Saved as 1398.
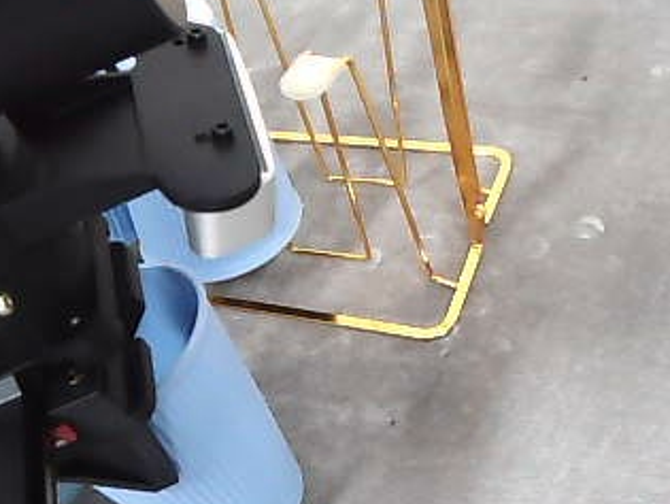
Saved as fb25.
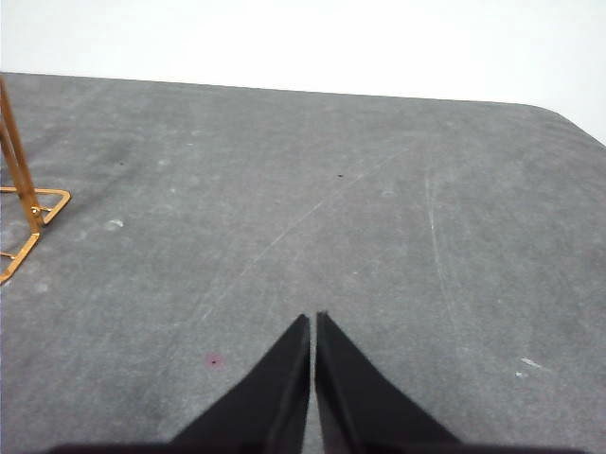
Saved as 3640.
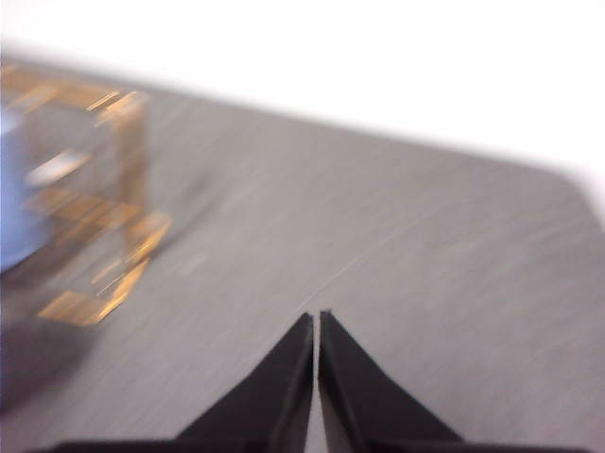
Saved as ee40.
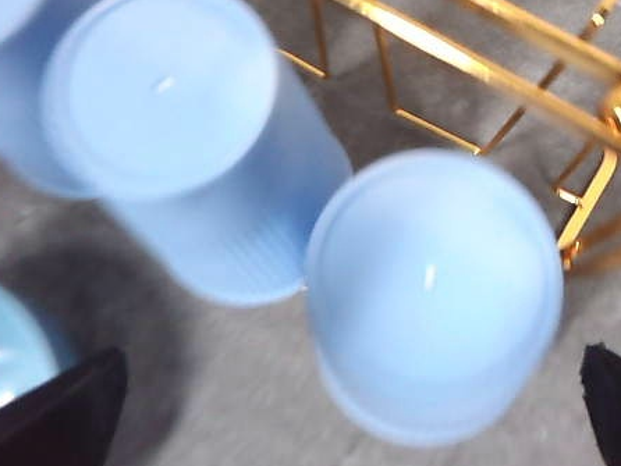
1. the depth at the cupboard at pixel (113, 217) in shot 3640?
Around 484 millimeters.
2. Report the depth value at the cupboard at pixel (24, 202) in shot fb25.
Around 313 millimeters.
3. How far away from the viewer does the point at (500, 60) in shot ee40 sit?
Around 280 millimeters.
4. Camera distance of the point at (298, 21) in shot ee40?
Around 300 millimeters.
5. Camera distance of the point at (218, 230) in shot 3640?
Around 498 millimeters.
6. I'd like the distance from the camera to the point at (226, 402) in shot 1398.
Around 324 millimeters.
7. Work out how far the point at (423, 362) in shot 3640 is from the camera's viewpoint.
Around 408 millimeters.
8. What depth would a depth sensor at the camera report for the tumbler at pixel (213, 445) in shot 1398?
Around 324 millimeters.
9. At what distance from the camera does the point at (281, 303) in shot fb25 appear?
Around 288 millimeters.
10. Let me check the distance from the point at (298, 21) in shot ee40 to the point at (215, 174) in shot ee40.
Around 177 millimeters.
